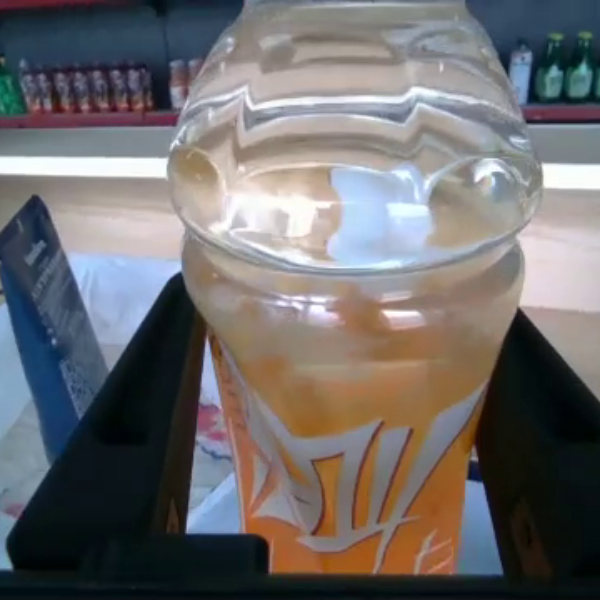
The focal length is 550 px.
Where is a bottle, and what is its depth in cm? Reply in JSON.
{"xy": [579, 72], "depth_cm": 158.2}
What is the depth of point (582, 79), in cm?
158.9
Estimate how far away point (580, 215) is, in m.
0.466
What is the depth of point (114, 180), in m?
0.604
